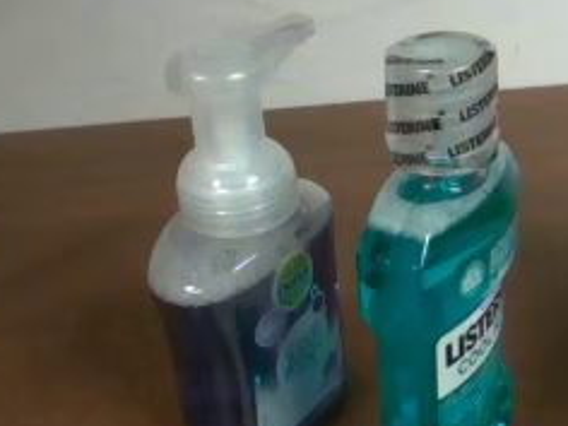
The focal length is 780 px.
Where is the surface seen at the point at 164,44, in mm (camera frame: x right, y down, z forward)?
(-92, -131, 609)

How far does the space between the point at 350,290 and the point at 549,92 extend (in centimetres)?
28.5

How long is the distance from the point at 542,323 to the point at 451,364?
6.17 inches

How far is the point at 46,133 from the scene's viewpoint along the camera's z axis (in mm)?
637

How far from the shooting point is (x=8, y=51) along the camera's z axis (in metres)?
0.616

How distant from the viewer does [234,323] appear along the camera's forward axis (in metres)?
0.268

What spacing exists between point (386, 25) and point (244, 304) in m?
0.383

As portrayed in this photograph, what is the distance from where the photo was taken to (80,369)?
1.250 feet

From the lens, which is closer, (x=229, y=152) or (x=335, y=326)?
(x=229, y=152)

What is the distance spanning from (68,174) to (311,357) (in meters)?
0.323

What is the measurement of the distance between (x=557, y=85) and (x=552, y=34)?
0.041 m

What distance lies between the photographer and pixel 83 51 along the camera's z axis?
0.613 metres

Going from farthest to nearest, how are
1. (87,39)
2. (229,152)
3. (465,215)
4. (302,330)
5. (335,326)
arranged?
(87,39), (335,326), (302,330), (229,152), (465,215)

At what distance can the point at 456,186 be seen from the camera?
8.49 inches

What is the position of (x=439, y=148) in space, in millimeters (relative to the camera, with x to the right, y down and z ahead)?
(42, -18, 211)

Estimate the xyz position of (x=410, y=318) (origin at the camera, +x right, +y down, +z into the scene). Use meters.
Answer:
(0.036, 0.030, 0.220)

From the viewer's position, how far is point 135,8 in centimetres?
59.4

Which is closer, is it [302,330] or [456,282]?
[456,282]

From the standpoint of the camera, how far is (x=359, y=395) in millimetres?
344

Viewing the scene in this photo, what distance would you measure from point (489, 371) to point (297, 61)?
0.403 metres

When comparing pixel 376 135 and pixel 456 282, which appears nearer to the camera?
pixel 456 282

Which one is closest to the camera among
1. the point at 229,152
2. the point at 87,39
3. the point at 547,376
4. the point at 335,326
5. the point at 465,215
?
the point at 465,215

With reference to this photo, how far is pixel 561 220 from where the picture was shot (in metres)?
0.445
